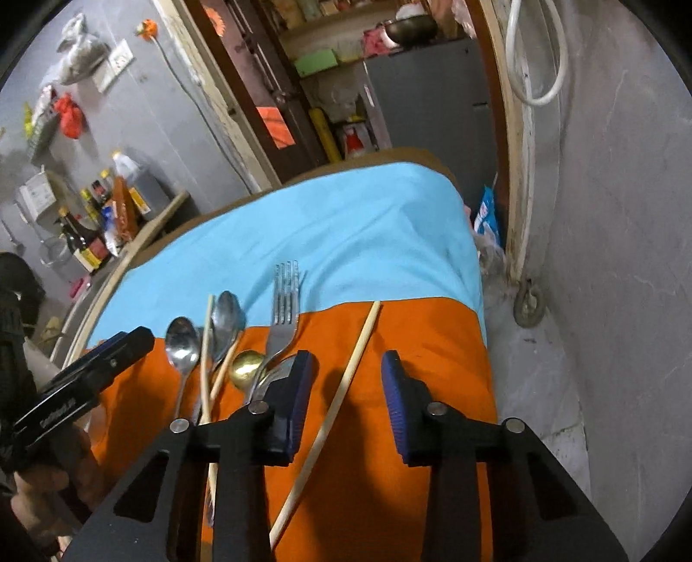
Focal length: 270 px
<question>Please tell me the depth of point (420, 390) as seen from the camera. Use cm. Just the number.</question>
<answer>9.0</answer>
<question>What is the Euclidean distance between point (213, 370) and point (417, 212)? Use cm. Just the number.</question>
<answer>19.0</answer>
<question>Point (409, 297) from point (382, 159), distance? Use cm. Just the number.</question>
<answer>16.1</answer>
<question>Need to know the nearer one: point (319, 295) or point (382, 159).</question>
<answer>point (319, 295)</answer>
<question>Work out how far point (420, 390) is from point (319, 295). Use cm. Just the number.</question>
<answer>10.3</answer>
